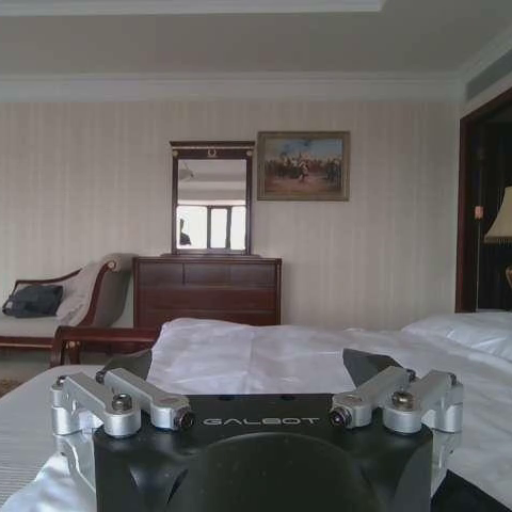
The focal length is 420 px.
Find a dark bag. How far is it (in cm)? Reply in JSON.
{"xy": [33, 301], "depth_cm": 323.4}
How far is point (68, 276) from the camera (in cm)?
371.6
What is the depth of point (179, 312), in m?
3.272
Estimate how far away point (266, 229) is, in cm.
372.1
